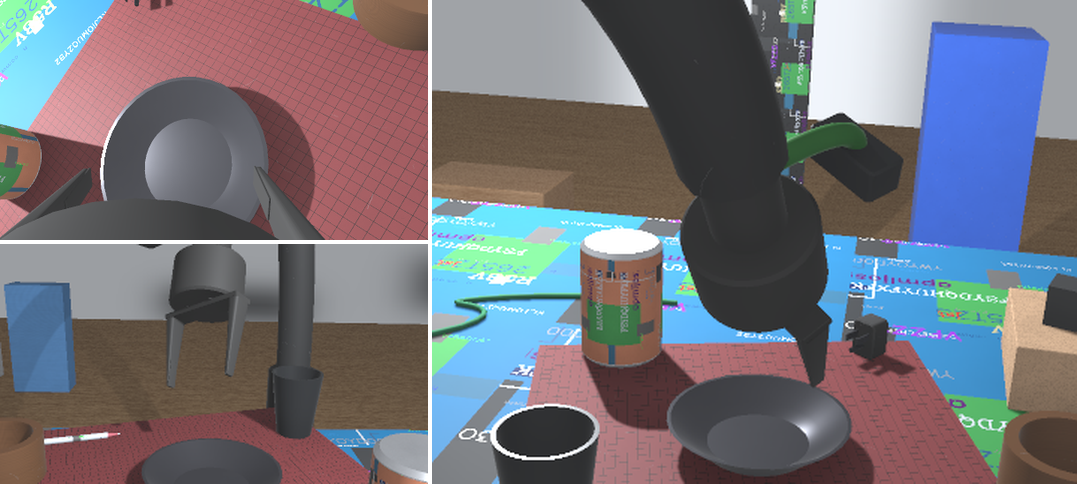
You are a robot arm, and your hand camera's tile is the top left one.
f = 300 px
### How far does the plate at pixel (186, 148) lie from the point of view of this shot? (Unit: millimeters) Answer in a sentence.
The camera is separated from the plate at pixel (186, 148) by 262 mm.

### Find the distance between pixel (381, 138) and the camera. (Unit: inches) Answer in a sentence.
Pixel (381, 138) appears at a camera distance of 8.8 in.

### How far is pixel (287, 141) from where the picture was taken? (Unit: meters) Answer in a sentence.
Seen from the camera, pixel (287, 141) lies at a depth of 0.243 m.

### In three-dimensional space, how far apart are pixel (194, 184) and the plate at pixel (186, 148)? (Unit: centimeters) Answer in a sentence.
Between pixel (194, 184) and the plate at pixel (186, 148), the distance is 3.2 cm.

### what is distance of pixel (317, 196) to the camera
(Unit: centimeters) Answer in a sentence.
From where the picture was taken, pixel (317, 196) is about 22.7 cm away.

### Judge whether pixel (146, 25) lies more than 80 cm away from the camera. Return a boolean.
false

